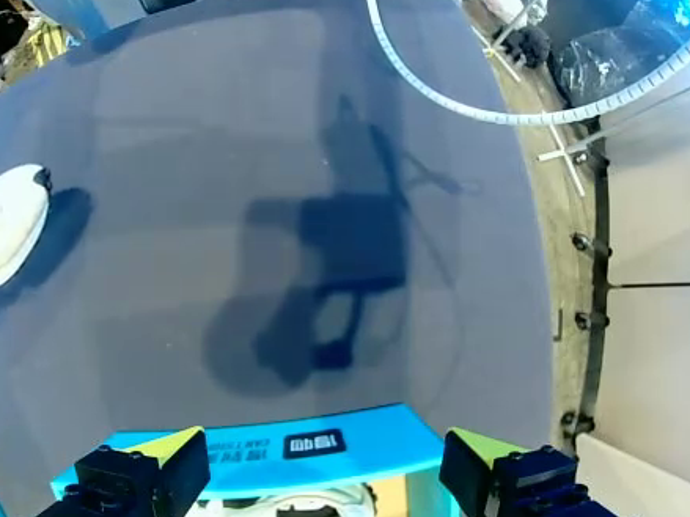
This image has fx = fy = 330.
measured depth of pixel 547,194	133 centimetres
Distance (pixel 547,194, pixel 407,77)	126 centimetres
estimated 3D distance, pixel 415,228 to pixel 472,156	14 centimetres
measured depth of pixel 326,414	34 centimetres
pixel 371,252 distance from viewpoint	37 centimetres
